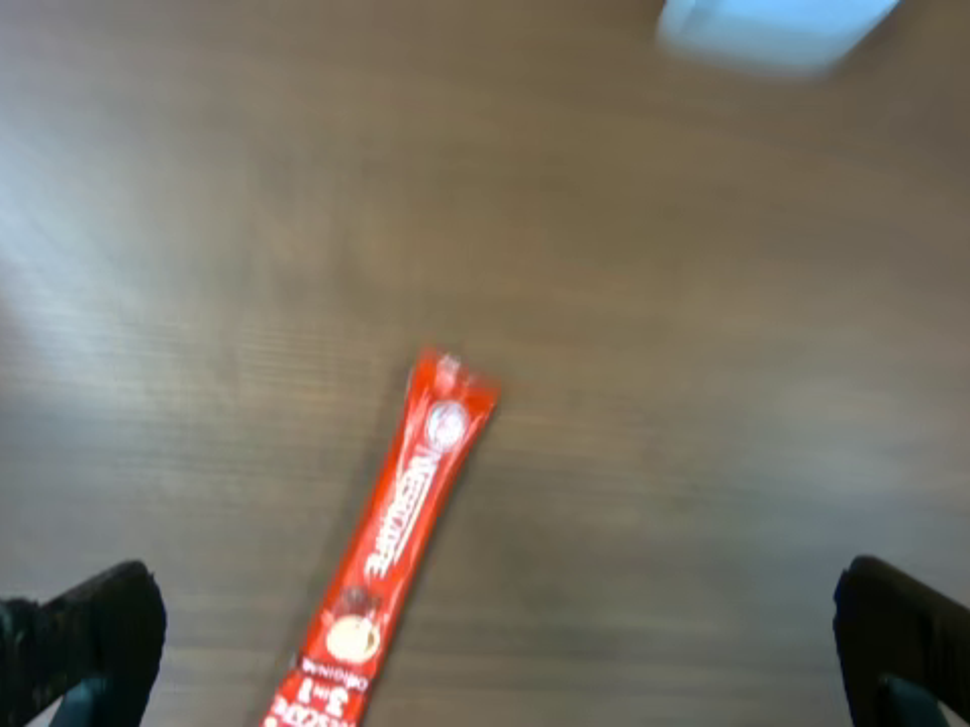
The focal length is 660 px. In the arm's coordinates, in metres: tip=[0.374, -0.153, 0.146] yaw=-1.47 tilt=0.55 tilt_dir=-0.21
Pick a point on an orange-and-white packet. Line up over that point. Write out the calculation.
Orange-and-white packet: at (324, 689)
Where the gripper would land: (426, 482)
Error right in the image ≈ -0.035 m
Error up in the image ≈ -0.074 m
Image right, in the arm's axes = (cos(yaw), sin(yaw)) = (cos(-1.47), sin(-1.47)) = (0.101, -0.995)
Image up, in the arm's axes = (-sin(yaw), cos(yaw)) = (0.995, 0.101)
Move = error right · image right + error up · image up = -0.035 · (0.101, -0.995) + (-0.074) · (0.995, 0.101) = (-0.077, 0.027) m
New position = tip + move = (0.374, -0.153) + (-0.077, 0.027) = (0.297, -0.126) m
Length of the move = √((-0.077)² + 0.027²) = 0.082 m
Already lined up (within 0.02 m)? 0.082 ≥ 0.02, so no
